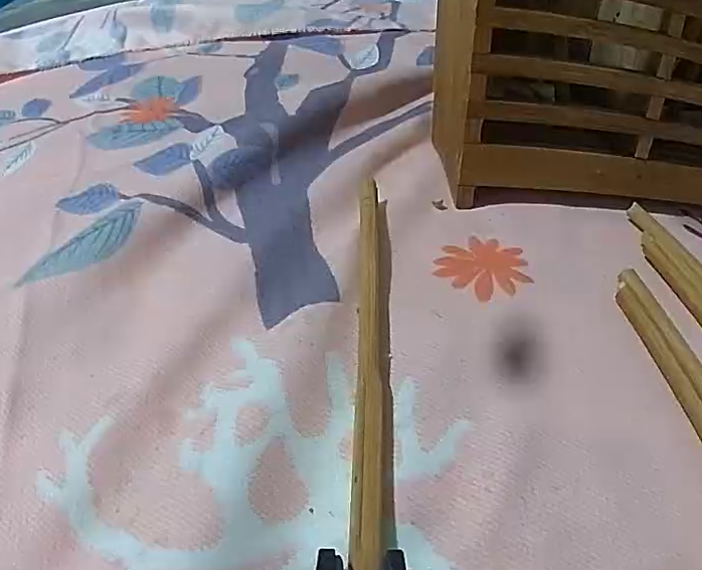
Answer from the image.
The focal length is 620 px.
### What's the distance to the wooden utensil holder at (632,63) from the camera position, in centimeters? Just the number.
19.1

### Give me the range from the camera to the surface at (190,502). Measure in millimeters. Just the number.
128

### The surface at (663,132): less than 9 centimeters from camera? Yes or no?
no

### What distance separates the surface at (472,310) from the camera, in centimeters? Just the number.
17.7

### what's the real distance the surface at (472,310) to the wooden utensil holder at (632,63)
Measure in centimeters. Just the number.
10.8

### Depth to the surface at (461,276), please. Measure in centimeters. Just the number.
18.8

